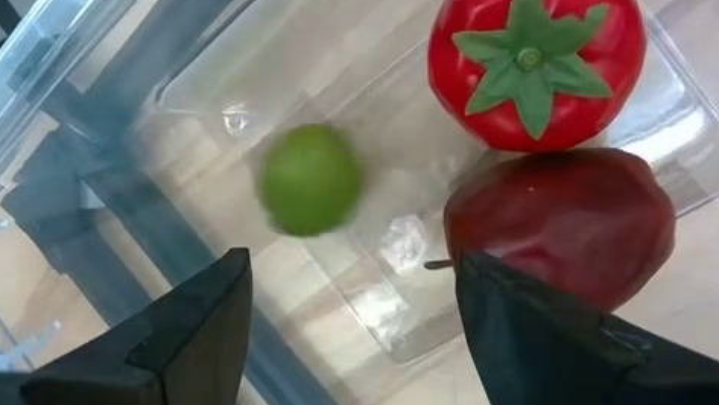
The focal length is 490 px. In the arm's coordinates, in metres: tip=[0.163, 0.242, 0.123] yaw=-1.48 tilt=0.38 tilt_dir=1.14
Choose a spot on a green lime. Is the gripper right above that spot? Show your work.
Green lime: at (310, 178)
Where the gripper would land: (426, 180)
Error right in the image ≈ -0.044 m
Error up in the image ≈ 0.005 m
Image right, in the arm's axes = (cos(yaw), sin(yaw)) = (cos(-1.48), sin(-1.48)) = (0.091, -0.996)
Image up, in the arm's axes = (-sin(yaw), cos(yaw)) = (0.996, 0.091)
Move = error right * image right + error up * image up = -0.044 * (0.091, -0.996) + 0.005 * (0.996, 0.091) = (0.001, 0.044) m
Target = tip + move = (0.163, 0.242) + (0.001, 0.044) = (0.164, 0.286) m
Distance to move = sqrt(0.001^2 + 0.044^2) = 0.044 m
Lined up (within 0.02 m)? 0.044 >= 0.02, so no
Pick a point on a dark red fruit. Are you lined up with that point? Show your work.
Dark red fruit: at (563, 221)
Where the gripper would land: (426, 180)
Error right in the image ≈ 0.050 m
Error up in the image ≈ -0.002 m
Image right, in the arm's axes = (cos(yaw), sin(yaw)) = (cos(-1.48), sin(-1.48)) = (0.091, -0.996)
Image up, in the arm's axes = (-sin(yaw), cos(yaw)) = (0.996, 0.091)
Move = error right * image right + error up * image up = 0.050 * (0.091, -0.996) + (-0.002) * (0.996, 0.091) = (0.003, -0.050) m
Target = tip + move = (0.163, 0.242) + (0.003, -0.050) = (0.166, 0.192) m
Distance to move = sqrt(0.003^2 + (-0.050)^2) = 0.050 m
Lined up (within 0.02 m)? 0.050 >= 0.02, so no
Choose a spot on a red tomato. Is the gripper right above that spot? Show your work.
Red tomato: at (535, 47)
Where the gripper would land: (426, 180)
Error right in the image ≈ 0.039 m
Error up in the image ≈ 0.053 m
Image right, in the arm's axes = (cos(yaw), sin(yaw)) = (cos(-1.48), sin(-1.48)) = (0.091, -0.996)
Image up, in the arm's axes = (-sin(yaw), cos(yaw)) = (0.996, 0.091)
Move = error right * image right + error up * image up = 0.039 * (0.091, -0.996) + 0.053 * (0.996, 0.091) = (0.056, -0.034) m
Target = tip + move = (0.163, 0.242) + (0.056, -0.034) = (0.219, 0.208) m
Distance to move = sqrt(0.056^2 + (-0.034)^2) = 0.066 m
Lined up (within 0.02 m)? 0.066 >= 0.02, so no
